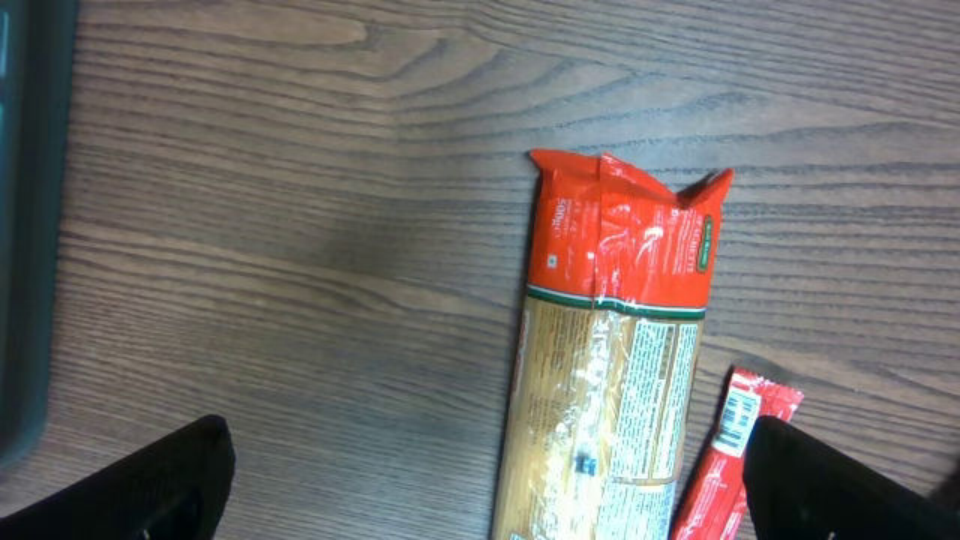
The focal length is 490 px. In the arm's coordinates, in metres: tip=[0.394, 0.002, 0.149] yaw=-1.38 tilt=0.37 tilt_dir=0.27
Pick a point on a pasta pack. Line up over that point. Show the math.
Pasta pack: pixel (615, 360)
Going straight down, the gripper lands at: (488, 311)
Offset right in the image ≈ 0.056 m
Offset up in the image ≈ -0.015 m
Image right, in the arm's axes = (cos(yaw), sin(yaw)) = (cos(-1.38), sin(-1.38)) = (0.190, -0.982)
Image up, in the arm's axes = (-sin(yaw), cos(yaw)) = (0.982, 0.190)
Move = offset right × image right + offset up × image up = 0.056 × (0.190, -0.982) + (-0.015) × (0.982, 0.190) = (-0.004, -0.058) m
New position = tip + move = (0.394, 0.002) + (-0.004, -0.058) = (0.390, -0.056) m
Distance to move = √((-0.004)² + (-0.058)²) = 0.058 m
Lined up before moving (within 0.02 m)? 0.058 ≥ 0.02, so no
